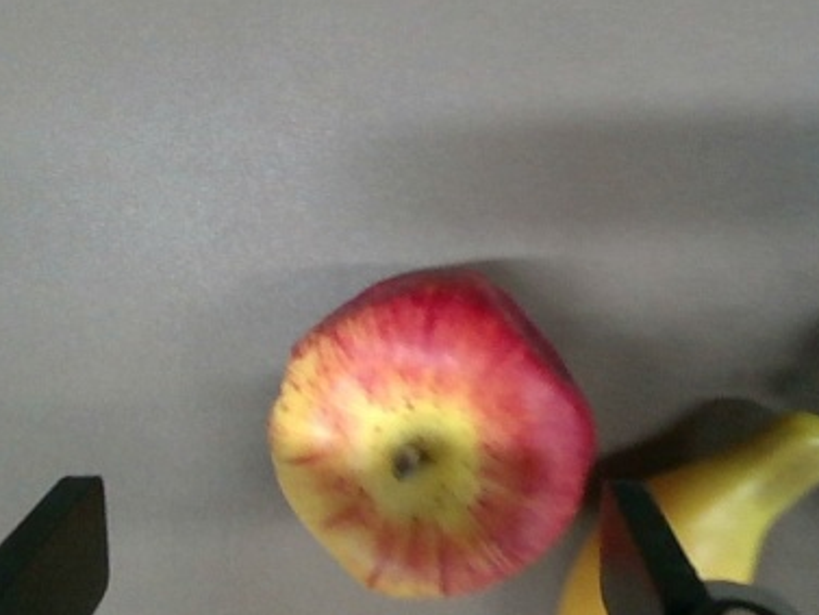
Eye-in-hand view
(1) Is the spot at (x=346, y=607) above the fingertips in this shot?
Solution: No.
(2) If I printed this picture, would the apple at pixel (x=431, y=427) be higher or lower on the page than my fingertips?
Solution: The apple at pixel (x=431, y=427) is higher in the picture.
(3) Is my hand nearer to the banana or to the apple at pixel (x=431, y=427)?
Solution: The apple is the nearer one.
